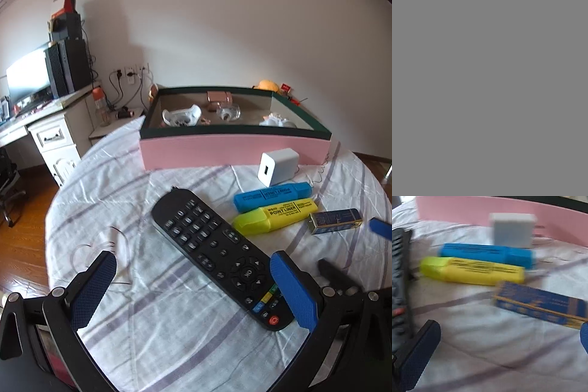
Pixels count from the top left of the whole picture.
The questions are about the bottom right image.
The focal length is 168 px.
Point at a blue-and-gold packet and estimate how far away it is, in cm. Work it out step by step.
Location: (539, 306)
Endpoints: (539, 319), (546, 290)
Apparent size = sqrt((546 - 539)^2 + (319 - 290)^2) = 30 px
Physical size ≈ 2.3 cm
Depth = focal length * physical size / apparent size = 168 * 2.3 / 30 = 12.9 cm
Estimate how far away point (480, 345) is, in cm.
11.0
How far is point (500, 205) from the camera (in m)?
0.201
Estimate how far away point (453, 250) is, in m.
0.170
